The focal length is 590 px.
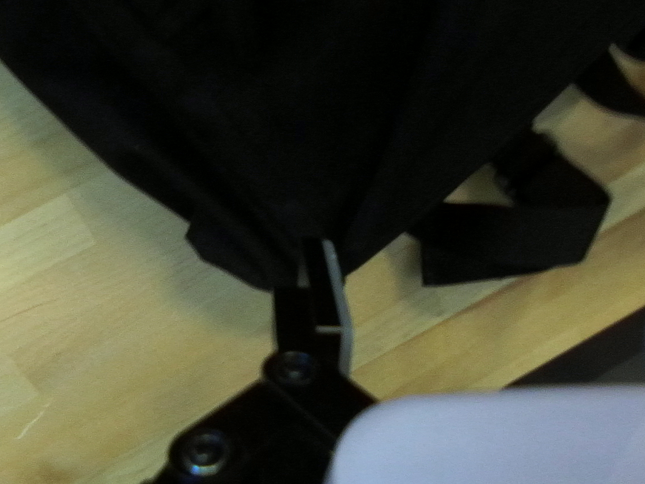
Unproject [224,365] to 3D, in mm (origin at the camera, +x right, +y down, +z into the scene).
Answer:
(-51, 64, 300)

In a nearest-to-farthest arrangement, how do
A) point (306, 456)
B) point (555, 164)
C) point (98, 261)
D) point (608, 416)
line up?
1. point (608, 416)
2. point (306, 456)
3. point (98, 261)
4. point (555, 164)

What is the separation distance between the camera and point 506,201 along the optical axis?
1.046 ft

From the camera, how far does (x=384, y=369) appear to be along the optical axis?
33.7cm

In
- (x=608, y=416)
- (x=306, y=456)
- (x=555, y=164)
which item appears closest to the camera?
(x=608, y=416)

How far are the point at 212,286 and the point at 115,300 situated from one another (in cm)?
4.6

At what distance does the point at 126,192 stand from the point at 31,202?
0.04m

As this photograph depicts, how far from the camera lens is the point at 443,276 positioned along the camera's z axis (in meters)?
0.31

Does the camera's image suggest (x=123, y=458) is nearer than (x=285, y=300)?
No

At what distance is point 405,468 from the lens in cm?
7.1

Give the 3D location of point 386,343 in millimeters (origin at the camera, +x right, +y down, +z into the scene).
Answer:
(34, 56, 331)

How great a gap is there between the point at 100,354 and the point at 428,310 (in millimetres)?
176

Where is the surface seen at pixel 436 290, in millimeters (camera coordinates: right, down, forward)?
(61, 27, 330)

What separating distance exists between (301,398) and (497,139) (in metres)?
0.16

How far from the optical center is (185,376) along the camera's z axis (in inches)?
11.58

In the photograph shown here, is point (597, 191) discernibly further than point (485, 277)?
No

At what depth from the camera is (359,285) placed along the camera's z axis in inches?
12.27

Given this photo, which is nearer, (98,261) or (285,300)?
(285,300)

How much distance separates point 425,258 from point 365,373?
0.257 feet

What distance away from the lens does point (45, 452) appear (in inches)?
11.07

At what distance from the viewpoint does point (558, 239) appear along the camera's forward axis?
0.26 metres

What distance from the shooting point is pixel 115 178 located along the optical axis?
249 millimetres

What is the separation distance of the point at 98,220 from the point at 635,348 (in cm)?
34.2
